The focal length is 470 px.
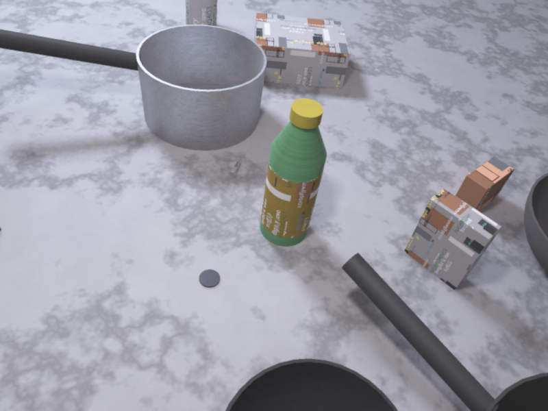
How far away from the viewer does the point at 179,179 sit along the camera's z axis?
23.49 inches

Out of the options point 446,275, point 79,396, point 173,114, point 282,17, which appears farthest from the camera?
point 282,17

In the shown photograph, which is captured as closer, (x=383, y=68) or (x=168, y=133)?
(x=168, y=133)

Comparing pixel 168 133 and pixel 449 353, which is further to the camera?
pixel 168 133

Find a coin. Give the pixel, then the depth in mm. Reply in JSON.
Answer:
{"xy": [209, 278], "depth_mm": 497}

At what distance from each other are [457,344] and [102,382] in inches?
13.47

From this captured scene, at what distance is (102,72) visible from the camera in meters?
0.738

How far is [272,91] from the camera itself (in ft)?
2.485

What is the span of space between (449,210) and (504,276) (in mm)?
134

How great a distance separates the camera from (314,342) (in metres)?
0.463

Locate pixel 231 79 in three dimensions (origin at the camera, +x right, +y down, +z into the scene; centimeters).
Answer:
(-6.5, -19.5, 73.2)

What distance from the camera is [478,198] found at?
0.585 metres

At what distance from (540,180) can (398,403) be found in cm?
32.2

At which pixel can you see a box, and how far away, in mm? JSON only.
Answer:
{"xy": [451, 238], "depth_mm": 495}

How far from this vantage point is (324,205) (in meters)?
0.594

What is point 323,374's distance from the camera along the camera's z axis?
0.400 m

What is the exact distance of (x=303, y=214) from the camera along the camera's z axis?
50.7 centimetres

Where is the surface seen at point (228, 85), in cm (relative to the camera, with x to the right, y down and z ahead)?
(-7.1, -18.8, 74.2)

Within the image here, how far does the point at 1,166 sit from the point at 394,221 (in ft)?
1.597
